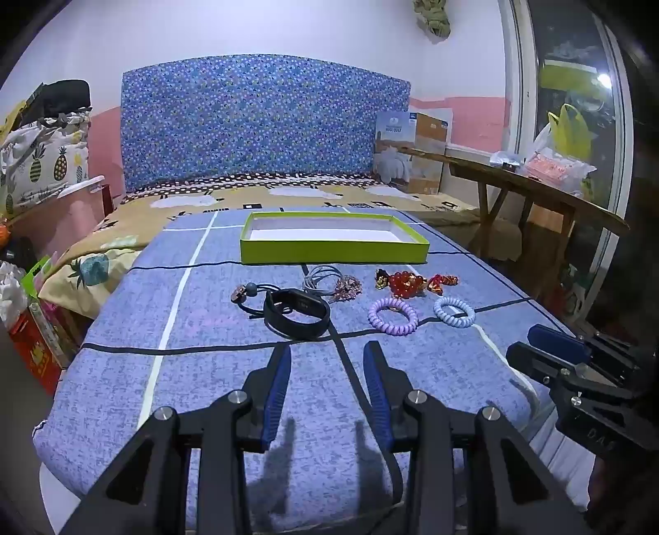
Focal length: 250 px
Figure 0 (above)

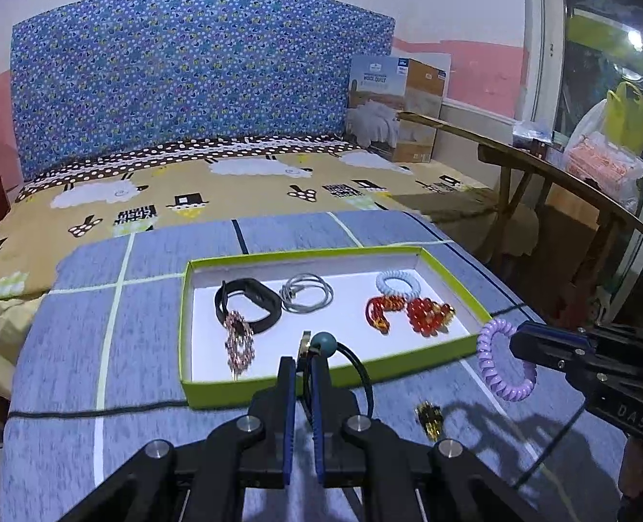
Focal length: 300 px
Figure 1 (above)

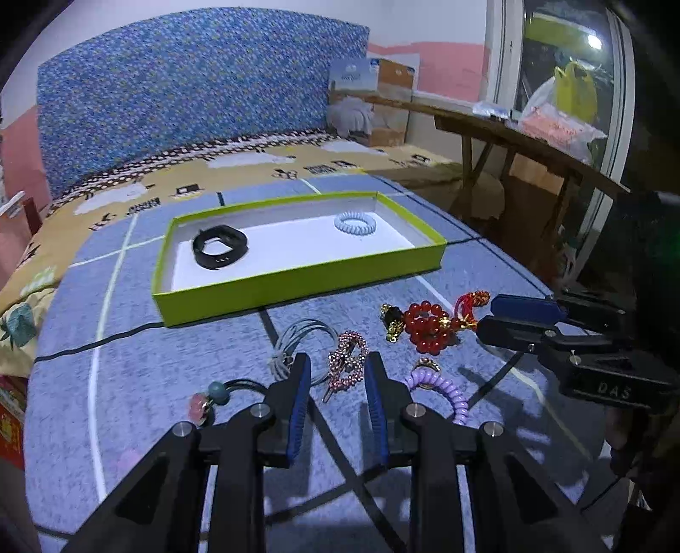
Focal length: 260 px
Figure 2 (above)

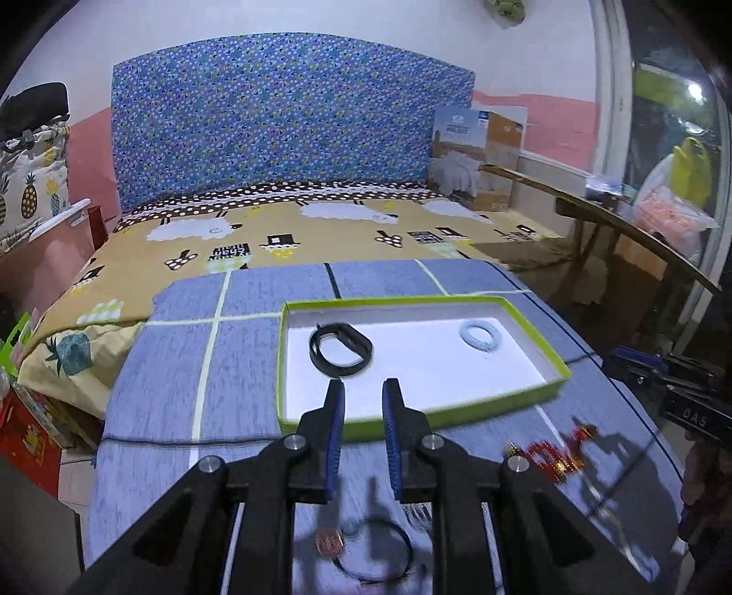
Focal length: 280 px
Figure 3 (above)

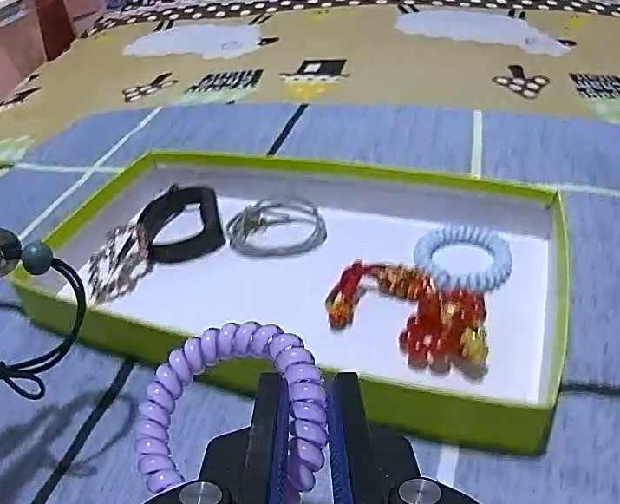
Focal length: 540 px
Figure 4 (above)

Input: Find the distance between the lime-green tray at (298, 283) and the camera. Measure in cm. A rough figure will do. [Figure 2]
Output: 21
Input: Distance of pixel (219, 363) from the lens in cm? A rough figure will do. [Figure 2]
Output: 16
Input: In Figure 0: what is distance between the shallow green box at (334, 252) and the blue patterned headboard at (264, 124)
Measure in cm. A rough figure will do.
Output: 137
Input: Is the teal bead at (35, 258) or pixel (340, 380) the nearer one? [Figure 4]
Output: pixel (340, 380)
